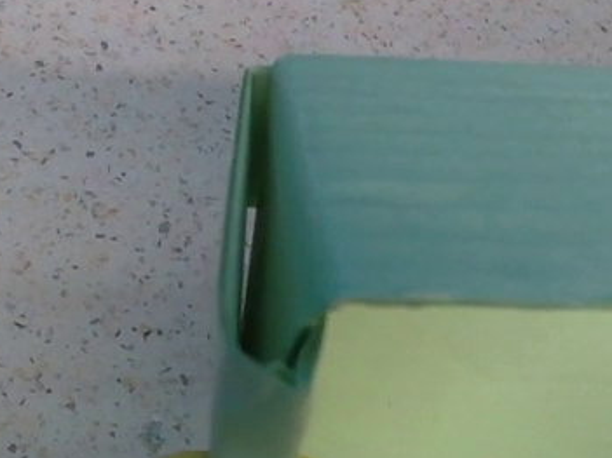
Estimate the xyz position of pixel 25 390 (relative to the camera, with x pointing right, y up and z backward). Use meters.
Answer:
(-0.083, -0.048, -0.193)

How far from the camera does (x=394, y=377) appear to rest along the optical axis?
3.98 inches

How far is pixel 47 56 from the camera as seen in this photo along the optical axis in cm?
25.3

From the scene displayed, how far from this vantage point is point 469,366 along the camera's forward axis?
10.1cm

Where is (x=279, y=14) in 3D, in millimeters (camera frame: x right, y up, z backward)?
(-12, 93, -298)

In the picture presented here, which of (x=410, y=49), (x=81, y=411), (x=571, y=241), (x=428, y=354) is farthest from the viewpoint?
(x=410, y=49)

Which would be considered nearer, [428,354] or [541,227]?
[541,227]

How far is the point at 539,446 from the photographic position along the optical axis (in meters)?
0.113

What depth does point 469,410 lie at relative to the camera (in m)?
0.107

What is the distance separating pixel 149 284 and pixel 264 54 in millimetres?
116

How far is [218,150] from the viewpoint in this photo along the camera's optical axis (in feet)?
0.833

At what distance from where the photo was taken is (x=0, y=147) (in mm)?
229

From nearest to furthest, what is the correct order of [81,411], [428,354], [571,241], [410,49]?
1. [571,241]
2. [428,354]
3. [81,411]
4. [410,49]

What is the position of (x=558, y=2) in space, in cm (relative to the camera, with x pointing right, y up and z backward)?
(12.5, 11.3, -35.5)

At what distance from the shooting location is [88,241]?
221 mm

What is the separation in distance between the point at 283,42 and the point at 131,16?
0.211ft

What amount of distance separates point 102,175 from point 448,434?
16.5cm

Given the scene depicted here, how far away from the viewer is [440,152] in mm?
69

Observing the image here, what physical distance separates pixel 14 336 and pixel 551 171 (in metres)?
0.177

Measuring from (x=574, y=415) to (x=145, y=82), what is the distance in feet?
0.662

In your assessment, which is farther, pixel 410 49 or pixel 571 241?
pixel 410 49
